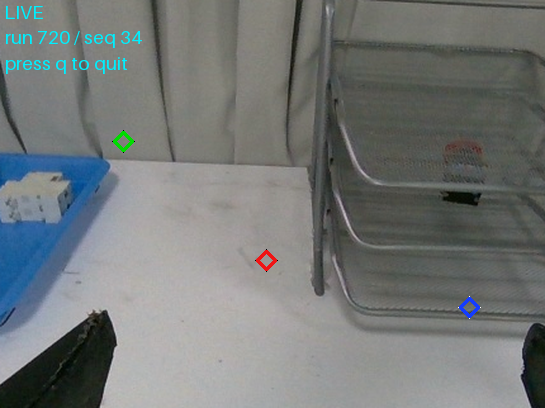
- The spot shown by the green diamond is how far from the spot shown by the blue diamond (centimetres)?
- 49.7 cm
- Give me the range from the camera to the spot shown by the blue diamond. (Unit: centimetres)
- 48.8 cm
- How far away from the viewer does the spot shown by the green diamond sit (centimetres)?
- 71.4 cm
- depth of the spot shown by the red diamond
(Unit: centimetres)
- 54.4 cm
